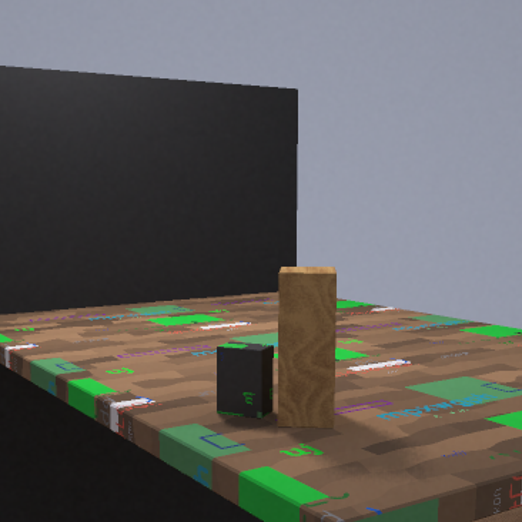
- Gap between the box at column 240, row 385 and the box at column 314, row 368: 0.007 meters
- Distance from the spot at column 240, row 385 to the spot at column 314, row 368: 0.084 meters
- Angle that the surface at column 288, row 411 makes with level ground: 90 degrees
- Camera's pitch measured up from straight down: 85 degrees
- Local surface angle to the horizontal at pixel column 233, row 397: 90 degrees
